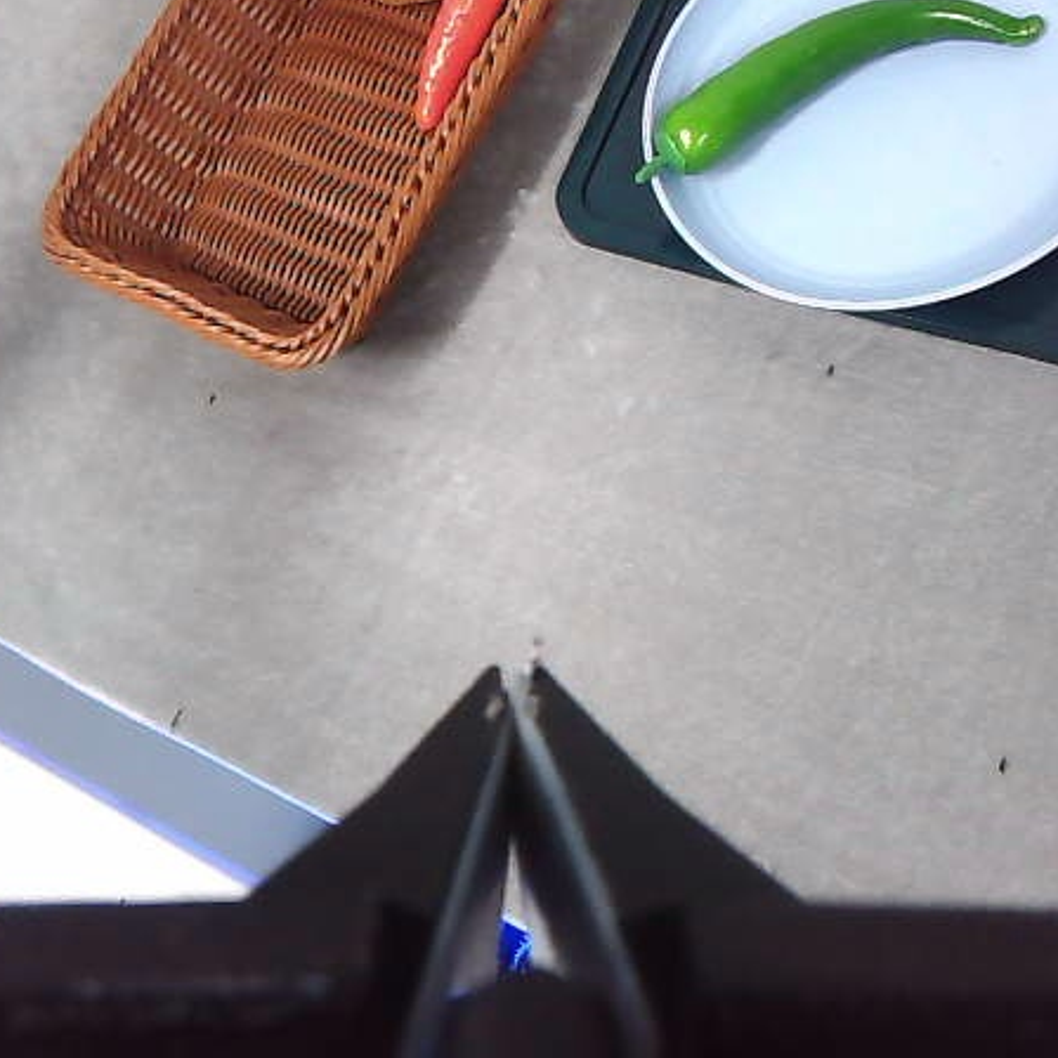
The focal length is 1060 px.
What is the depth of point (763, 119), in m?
0.457
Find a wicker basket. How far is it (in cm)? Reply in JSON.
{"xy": [251, 185], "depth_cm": 55.6}
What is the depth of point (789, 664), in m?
0.412
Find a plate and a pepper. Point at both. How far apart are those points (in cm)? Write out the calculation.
Plate: pixel (950, 161), depth ≈ 44.2 cm
Pepper: pixel (797, 64), depth ≈ 44.8 cm
Gap across the image ≈ 7.5 cm
Depth gap = 44.8 - 44.2 = 0.6 cm
Straight-line distance = √(gap across the image² + depth gap²) = √(7.5² + 0.6²) = 7.5 cm
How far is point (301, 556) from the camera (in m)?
0.497
